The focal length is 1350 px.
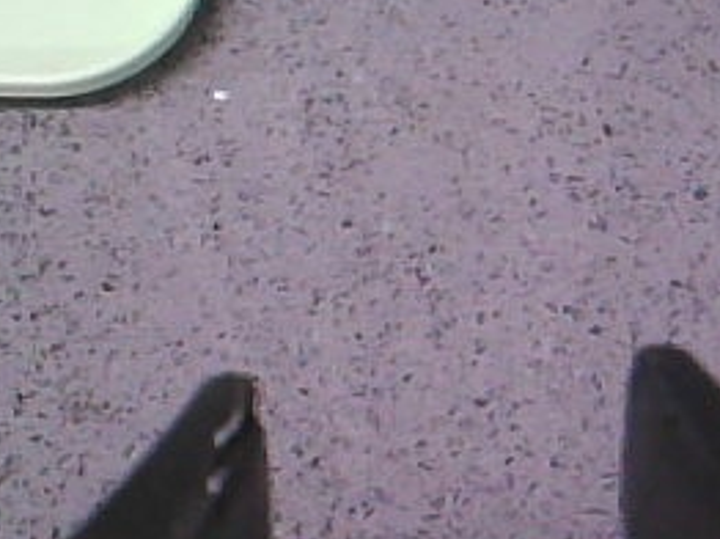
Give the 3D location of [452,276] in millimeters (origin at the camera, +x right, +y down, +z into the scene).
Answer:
(21, 2, 306)

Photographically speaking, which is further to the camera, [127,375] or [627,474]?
[127,375]

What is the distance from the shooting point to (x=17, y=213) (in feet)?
1.048

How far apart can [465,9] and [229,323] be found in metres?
0.102

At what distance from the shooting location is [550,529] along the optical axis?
280 millimetres

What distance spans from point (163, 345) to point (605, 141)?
11.3 centimetres

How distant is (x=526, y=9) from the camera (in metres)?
0.339

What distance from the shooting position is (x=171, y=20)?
327 millimetres

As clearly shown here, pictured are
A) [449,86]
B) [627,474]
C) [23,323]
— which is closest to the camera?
[627,474]

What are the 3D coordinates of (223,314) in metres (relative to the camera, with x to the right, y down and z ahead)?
(-0.030, 0.010, 0.305)

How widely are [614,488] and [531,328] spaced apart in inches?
1.50

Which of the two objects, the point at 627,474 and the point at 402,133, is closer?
the point at 627,474

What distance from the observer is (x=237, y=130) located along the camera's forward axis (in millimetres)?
327

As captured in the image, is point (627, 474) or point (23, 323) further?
point (23, 323)

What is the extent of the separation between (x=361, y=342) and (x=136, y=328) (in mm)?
50

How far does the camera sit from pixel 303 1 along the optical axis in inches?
13.53

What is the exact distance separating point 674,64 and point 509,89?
0.042 metres

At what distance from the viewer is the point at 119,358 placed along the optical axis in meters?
0.302

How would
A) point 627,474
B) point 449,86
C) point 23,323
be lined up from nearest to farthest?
point 627,474 → point 23,323 → point 449,86

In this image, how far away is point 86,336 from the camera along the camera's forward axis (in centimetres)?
30.5

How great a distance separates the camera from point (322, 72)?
0.334 metres

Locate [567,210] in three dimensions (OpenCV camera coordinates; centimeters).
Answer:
(4.8, -1.4, 31.3)

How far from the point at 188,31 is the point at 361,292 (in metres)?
0.086
